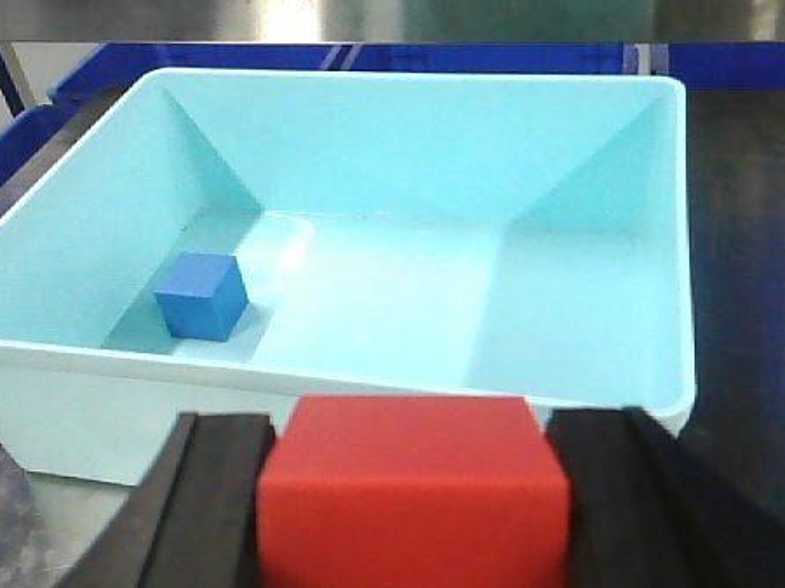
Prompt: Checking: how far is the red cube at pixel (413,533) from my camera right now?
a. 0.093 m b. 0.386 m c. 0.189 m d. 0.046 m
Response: a

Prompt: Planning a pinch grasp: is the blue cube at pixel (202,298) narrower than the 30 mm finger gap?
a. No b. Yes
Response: a

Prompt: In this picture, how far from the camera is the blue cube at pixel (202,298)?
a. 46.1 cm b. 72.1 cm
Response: a

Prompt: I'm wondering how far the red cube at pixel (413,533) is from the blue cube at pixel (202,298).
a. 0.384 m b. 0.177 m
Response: a

